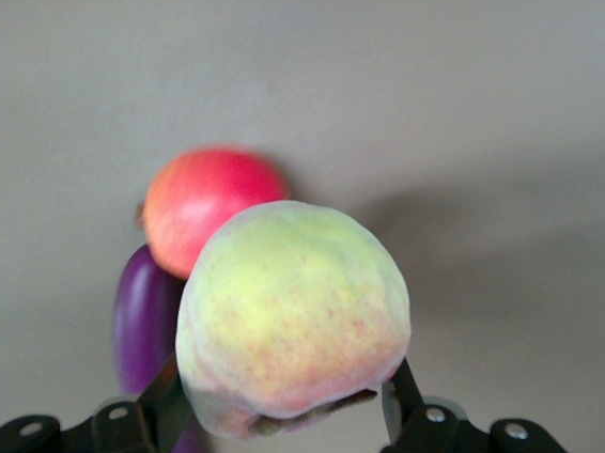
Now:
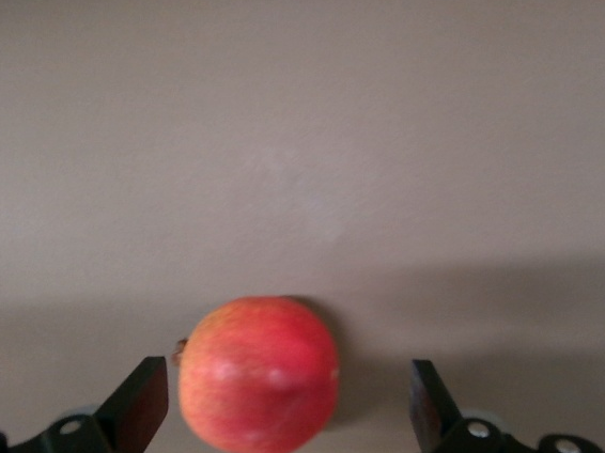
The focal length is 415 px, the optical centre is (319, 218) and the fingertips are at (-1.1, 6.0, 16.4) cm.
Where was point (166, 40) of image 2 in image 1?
out of view
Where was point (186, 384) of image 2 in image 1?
[152, 229]
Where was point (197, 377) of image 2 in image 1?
[161, 221]
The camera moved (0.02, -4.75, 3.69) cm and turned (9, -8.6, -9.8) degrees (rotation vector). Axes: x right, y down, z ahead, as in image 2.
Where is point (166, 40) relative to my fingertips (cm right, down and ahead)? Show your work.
Same point in image 1: out of view, so can't triangulate
Depth ~ 26.8 cm
Right of the camera ~ -10.0 cm
Down from the camera ~ -11.7 cm
From the fingertips = (right, down, depth) - fingertips = (-10.0, -11.7, 26.8) - (-1.1, 6.0, 16.4) = (-8.9, -17.7, 10.4) cm
Would the fingertips close on that exact spot? no
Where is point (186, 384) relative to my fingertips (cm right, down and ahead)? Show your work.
Same point in image 1: (152, 229)
Lens distortion: small
Corrected for the turn = (152, 229) rotated by (-9, 8.6, 9.8) degrees = (214, 270)
Disparity in y = 270 - 384 = -114 px
Pixels from centre = 270 - 218 = 52 px
Depth = (focal length * move down - pixels from centre * move ahead) / disparity = (415 * (-4.75) - 52 * 3.69) / (-114) = (-1971.25 - 191.88) / (-114) = -2163.13 / (-114) = 19.0 cm
Right of the camera = (x - centre x) * depth / focal length = (186 - 319) * 19.0 / 415 = -6.1 cm
Down from the camera = (y - centre y) * depth / focal length = (384 - 218) * 19.0 / 415 = 7.6 cm
From the fingertips = (right, down, depth) - fingertips = (-6.1, 7.6, 19.0) - (-1.1, 6.0, 16.4) = (-5.0, 1.6, 2.6) cm
Would the fingertips close on that exact spot? no
